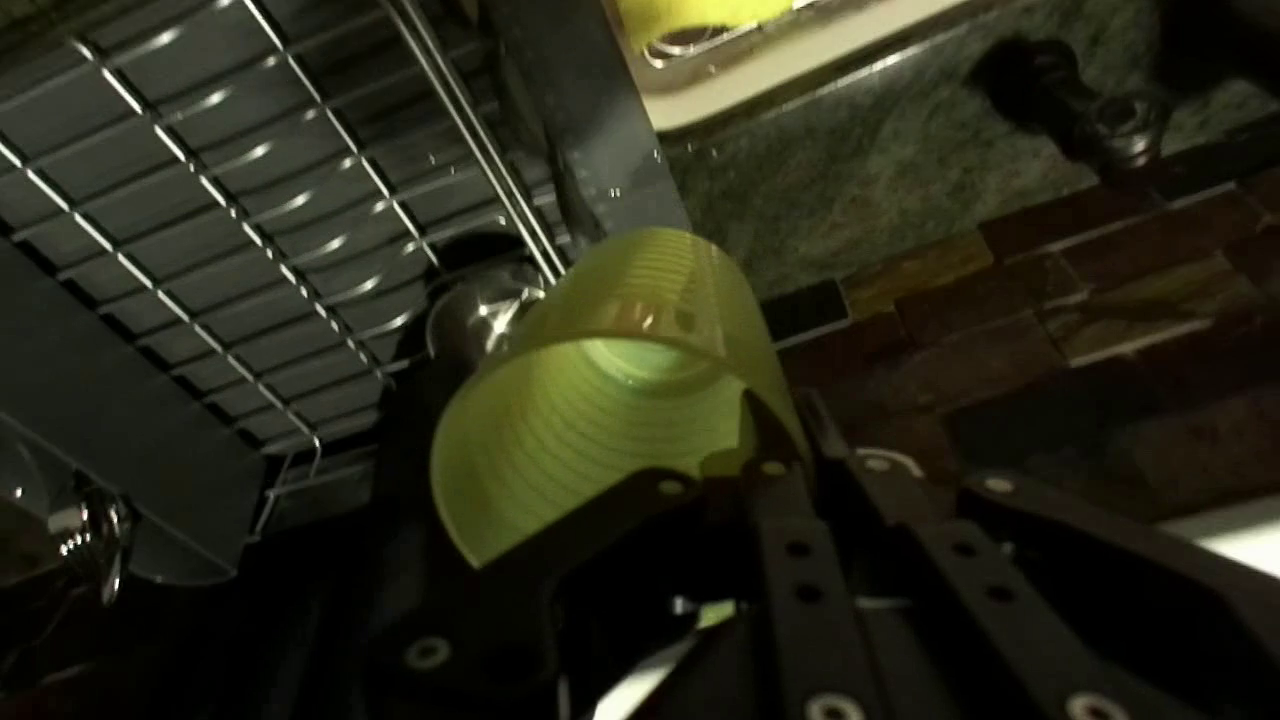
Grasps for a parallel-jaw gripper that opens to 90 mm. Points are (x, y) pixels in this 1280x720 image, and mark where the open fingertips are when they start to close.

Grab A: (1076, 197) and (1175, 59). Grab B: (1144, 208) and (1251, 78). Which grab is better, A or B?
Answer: A

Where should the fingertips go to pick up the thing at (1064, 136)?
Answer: [[1066, 204], [1182, 47]]

